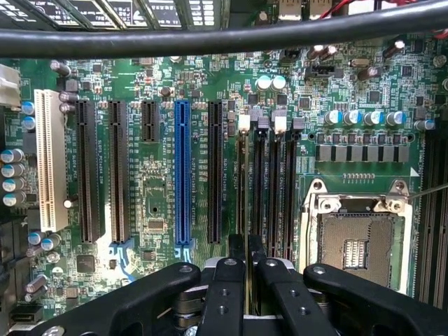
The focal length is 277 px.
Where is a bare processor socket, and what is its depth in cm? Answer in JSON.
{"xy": [357, 241], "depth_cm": 18.6}
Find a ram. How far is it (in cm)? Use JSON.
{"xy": [241, 183], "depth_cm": 18.1}
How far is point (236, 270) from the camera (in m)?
0.108
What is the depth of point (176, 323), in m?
0.099
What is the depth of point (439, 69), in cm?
17.9
